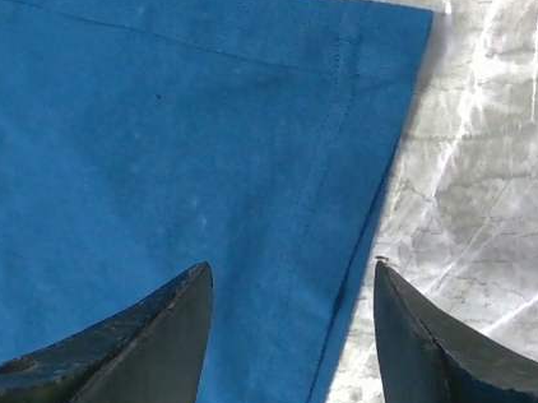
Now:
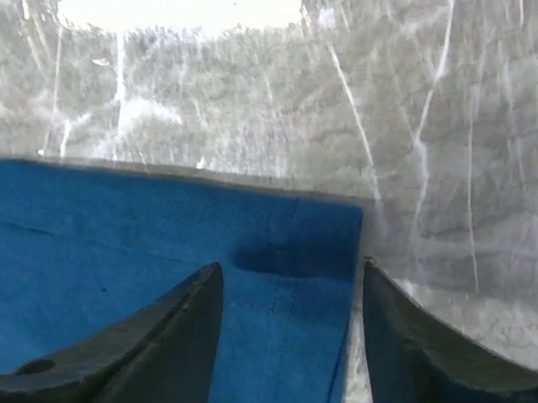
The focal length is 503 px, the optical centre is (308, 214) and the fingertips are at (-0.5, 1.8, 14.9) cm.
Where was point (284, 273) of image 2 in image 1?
[342, 88]
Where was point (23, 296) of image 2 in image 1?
[76, 98]
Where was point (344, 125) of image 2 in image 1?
out of view
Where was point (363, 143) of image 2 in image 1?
out of view
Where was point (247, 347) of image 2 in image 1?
[289, 172]
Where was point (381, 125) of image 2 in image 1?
out of view
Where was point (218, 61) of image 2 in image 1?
out of view
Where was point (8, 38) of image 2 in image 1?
out of view
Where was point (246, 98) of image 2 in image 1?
out of view
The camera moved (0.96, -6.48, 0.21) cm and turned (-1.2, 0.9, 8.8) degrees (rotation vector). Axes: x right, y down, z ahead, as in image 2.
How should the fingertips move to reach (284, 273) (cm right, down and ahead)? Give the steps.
Match in image 1: (342, 88)
Lens distortion: small
Without the rotation = (342, 88) rotated by (1.2, -0.9, -8.8) degrees = (314, 74)
Shift in y = 74 - 273 = -199 px
Pixels from centre = 74 - 214 = -140 px
Depth = (focal length × move down - pixels from centre × move ahead) / shift = (503 × (-6.48) - (-140) × 0.21) / (-199) = (-3259.44 - (-29.4)) / (-199) = -3230.04 / (-199) = 16.2 cm
Right of the camera = (x - centre x) × depth / focal length = (284 - 308) × 16.2 / 503 = -0.8 cm
Down from the camera = (y - centre y) × depth / focal length = (273 - 214) × 16.2 / 503 = 1.9 cm
From the fingertips = (right, down, depth) - fingertips = (-0.8, 1.9, 16.2) - (-0.5, 1.8, 14.9) = (-0.3, 0.1, 1.3) cm
Would the fingertips close on that exact spot? maybe
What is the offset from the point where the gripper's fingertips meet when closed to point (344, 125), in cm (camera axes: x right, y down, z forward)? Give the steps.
Match in image 1: out of view, so can't triangulate
Depth by eye ≈ 14.2 cm
Right of the camera = (x - centre x) × depth / focal length = (344 - 308) × 14.2 / 503 = 1.0 cm
Down from the camera = (y - centre y) × depth / focal length = (125 - 214) × 14.2 / 503 = -2.5 cm
From the fingertips = (right, down, depth) - fingertips = (1.0, -2.5, 14.2) - (-0.5, 1.8, 14.9) = (1.5, -4.3, -0.7) cm
Would the fingertips close on that exact spot? no
